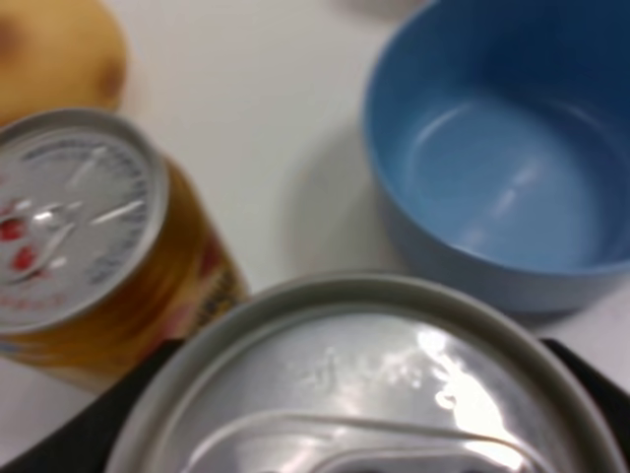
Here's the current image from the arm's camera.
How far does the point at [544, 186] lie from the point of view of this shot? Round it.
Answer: About 27 centimetres.
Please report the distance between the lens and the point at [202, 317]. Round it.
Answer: About 18 centimetres.
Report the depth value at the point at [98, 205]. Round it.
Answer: About 15 centimetres.
